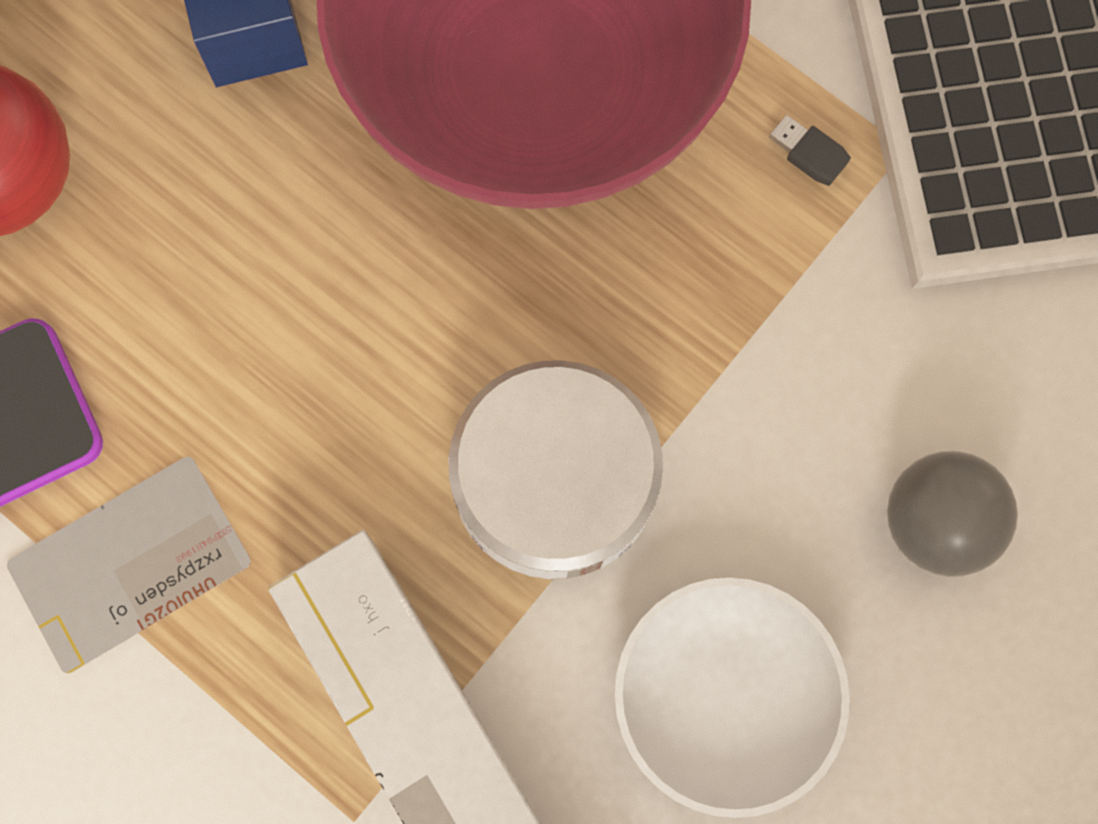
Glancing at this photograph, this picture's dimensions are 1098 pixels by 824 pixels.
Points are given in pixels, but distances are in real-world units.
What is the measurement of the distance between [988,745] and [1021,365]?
16.0 cm

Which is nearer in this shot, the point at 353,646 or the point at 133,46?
the point at 353,646

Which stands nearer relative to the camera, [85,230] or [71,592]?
[71,592]

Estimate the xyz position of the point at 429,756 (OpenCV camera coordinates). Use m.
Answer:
(-0.044, 0.128, 0.509)

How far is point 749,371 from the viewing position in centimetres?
58.5

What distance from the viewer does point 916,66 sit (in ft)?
1.971

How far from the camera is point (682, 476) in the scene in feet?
1.881

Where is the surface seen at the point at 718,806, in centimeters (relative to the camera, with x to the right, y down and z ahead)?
(6.5, 15.0, 52.1)

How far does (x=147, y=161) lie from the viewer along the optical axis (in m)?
0.603

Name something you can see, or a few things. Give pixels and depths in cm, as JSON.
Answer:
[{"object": "can", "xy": [554, 469], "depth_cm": 53.7}, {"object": "USB stick", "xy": [811, 150], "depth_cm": 59.9}]

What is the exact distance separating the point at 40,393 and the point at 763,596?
30.8 cm

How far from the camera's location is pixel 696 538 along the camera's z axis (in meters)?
0.567

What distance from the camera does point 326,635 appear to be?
1.703 ft

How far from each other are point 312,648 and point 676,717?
0.147 meters

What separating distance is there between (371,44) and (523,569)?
236 mm

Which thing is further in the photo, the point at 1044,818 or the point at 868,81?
the point at 868,81

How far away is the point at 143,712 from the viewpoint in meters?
0.548

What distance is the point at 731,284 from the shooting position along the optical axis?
59.3 centimetres
